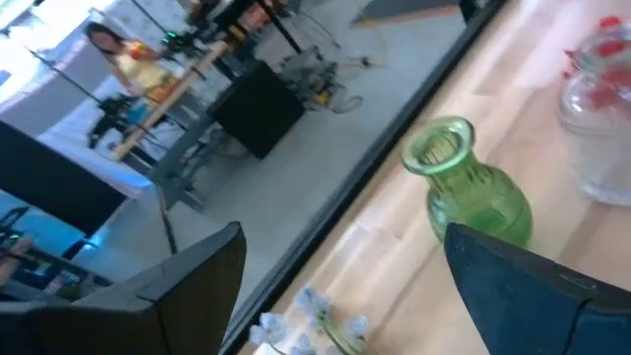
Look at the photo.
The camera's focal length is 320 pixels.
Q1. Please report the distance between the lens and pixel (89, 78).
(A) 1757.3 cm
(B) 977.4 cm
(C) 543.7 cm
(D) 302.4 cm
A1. D

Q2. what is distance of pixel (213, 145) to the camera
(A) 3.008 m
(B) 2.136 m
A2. A

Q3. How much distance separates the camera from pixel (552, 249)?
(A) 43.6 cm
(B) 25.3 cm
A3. B

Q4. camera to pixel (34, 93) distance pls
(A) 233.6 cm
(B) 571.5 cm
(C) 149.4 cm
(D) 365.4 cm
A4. D

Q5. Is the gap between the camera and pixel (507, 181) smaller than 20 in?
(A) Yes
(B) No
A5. A

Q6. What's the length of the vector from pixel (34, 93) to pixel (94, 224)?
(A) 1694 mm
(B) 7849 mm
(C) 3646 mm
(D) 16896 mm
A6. A

